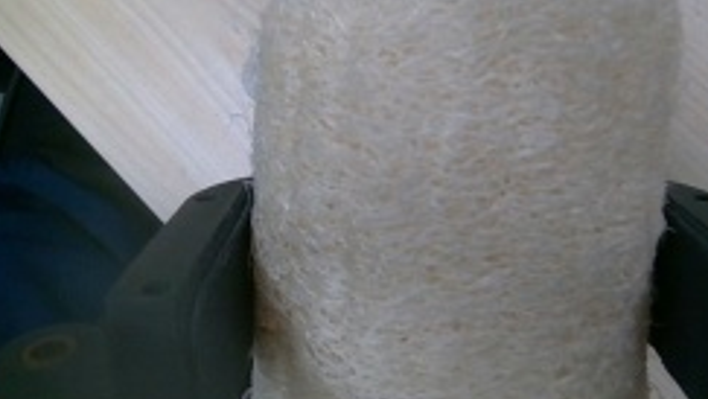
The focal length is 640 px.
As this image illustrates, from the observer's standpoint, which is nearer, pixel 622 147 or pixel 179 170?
pixel 622 147

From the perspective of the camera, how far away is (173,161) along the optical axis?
23.6 cm

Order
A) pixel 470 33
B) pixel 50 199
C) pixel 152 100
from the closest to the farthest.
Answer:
1. pixel 470 33
2. pixel 152 100
3. pixel 50 199

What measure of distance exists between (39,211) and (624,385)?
1.164ft

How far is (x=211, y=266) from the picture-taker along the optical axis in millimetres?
79

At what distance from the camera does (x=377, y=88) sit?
7.0 centimetres

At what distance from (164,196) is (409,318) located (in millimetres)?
184

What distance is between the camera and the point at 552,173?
7.0cm

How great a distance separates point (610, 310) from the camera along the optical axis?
0.250 ft

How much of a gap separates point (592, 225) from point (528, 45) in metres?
0.023

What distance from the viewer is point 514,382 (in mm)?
76

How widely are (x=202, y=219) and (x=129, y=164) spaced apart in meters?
0.170

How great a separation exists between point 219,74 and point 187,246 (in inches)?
5.80

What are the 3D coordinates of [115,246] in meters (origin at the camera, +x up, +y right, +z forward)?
(-0.024, -0.126, 0.343)

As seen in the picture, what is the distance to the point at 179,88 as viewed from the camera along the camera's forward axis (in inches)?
8.95

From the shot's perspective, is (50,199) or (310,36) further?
(50,199)

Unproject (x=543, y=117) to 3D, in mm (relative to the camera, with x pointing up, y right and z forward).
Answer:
(9, 21, 69)

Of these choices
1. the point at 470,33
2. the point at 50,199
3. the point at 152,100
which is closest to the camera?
the point at 470,33

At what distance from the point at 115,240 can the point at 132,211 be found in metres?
0.019

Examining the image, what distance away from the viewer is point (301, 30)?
0.240ft

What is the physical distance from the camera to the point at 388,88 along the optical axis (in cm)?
7.0

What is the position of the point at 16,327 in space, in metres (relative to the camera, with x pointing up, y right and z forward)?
(-0.066, -0.173, 0.337)

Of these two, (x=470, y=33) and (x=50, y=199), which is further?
(x=50, y=199)
